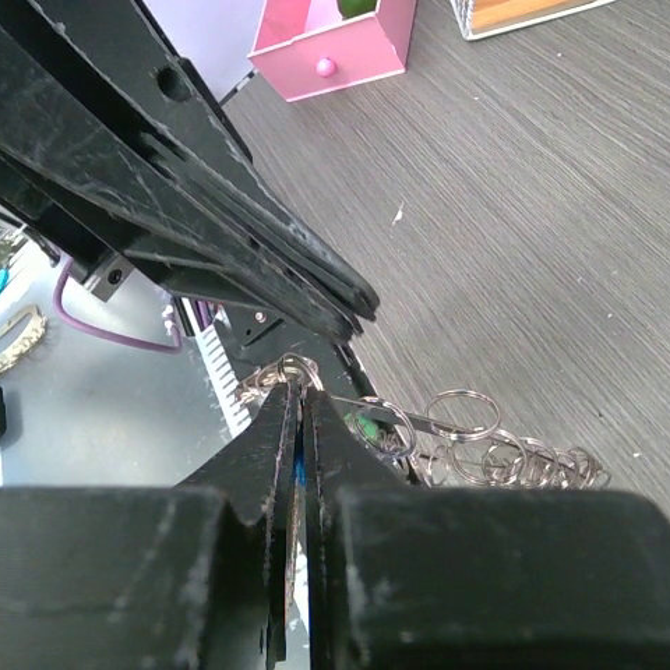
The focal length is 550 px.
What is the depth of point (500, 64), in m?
0.487
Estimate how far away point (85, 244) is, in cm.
18.9
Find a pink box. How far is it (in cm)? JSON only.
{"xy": [310, 52], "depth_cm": 54.2}
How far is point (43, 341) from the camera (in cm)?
72.8
